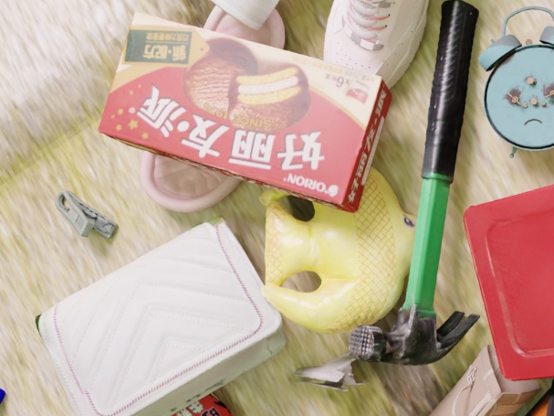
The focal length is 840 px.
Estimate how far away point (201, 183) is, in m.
0.775
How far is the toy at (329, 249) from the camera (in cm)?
75.9
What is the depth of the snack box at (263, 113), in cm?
73.1
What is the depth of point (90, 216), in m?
0.859
